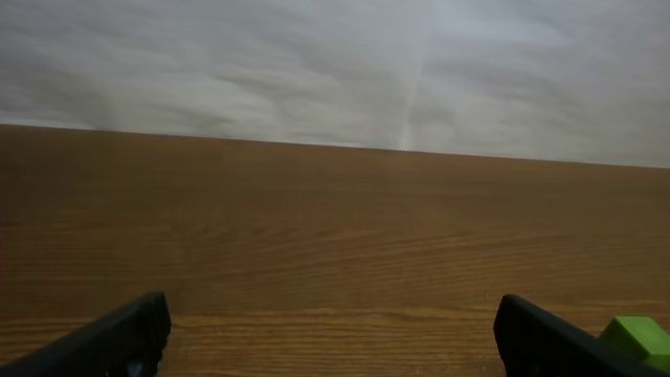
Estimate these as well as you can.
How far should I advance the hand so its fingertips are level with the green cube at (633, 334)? 3.1 in.
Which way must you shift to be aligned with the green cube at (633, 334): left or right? Right.
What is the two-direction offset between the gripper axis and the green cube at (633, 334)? Right 7.2 in / down 3.7 in.
